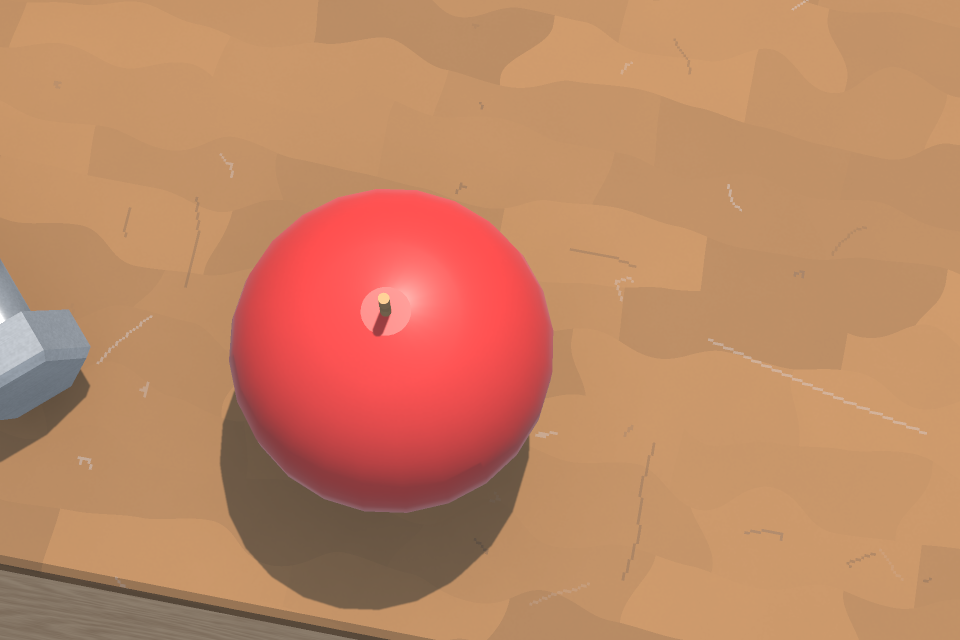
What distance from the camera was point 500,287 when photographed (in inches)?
14.64

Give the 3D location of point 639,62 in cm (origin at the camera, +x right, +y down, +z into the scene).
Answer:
(4.4, -7.1, 45.4)

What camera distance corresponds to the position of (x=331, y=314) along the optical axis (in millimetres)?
362

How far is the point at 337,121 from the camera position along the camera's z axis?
0.449 meters

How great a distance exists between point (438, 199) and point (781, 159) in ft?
0.360

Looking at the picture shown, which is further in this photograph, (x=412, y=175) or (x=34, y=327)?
(x=412, y=175)

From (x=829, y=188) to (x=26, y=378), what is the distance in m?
0.214

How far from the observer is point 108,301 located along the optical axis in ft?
1.426

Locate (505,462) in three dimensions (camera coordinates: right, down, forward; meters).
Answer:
(0.006, 0.033, 0.389)

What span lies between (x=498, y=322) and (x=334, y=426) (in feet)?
0.141

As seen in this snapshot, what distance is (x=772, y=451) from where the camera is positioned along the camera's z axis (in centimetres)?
42.6

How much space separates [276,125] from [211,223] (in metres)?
0.032

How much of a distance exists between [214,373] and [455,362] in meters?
0.093

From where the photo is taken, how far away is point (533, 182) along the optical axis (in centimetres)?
44.5

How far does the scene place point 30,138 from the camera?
44.6 cm

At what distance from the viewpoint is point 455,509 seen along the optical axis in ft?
1.382

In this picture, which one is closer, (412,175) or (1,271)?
(1,271)

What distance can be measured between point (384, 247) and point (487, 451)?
52 millimetres

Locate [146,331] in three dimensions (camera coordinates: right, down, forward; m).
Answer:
(-0.087, 0.003, 0.433)

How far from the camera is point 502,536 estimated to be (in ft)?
1.377
